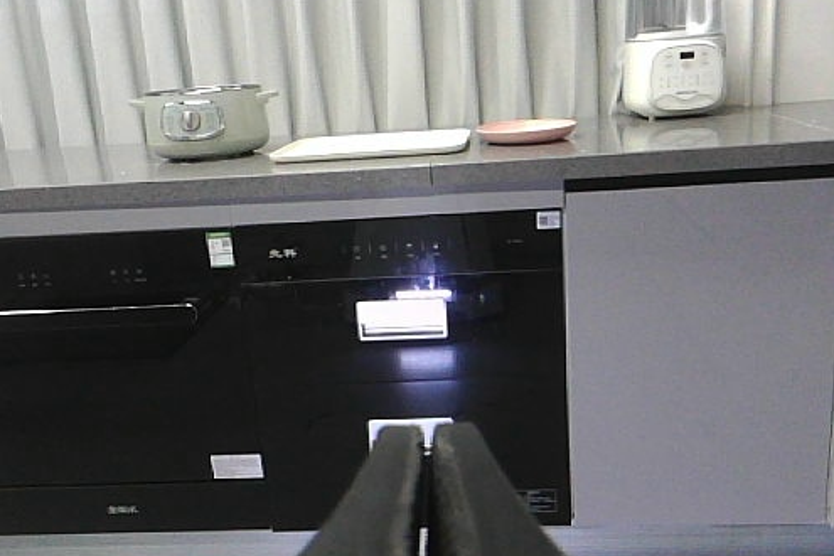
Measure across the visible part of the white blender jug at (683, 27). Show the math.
Physical size ~ 21.4 cm
Edge pixels: (627, 30), (723, 26)
Apparent size = sqrt((723 - 627)**2 + (30 - 26)**2) = 96 px
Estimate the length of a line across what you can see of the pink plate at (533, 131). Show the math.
Physical size ~ 18.3 cm
Edge pixels: (479, 135), (575, 129)
Apparent size = sqrt((575 - 479)**2 + (135 - 129)**2) = 96 px
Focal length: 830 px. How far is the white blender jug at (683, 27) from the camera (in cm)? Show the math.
Distance = focal length * physical size / apparent size = 830 * 21.4 / 96 = 185.0 cm
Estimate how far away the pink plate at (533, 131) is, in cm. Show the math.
Distance = focal length * physical size / apparent size = 830 * 18.3 / 96 = 158.2 cm
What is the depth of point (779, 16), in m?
1.903
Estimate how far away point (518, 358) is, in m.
1.531
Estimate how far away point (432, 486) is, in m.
0.098
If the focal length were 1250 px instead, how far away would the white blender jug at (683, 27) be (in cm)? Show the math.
Distance = focal length * physical size / apparent size = 1250 * 21.4 / 96 = 278.6 cm
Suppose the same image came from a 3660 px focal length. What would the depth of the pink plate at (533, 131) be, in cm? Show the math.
Distance = focal length * physical size / apparent size = 3660 * 18.3 / 96 = 697.7 cm
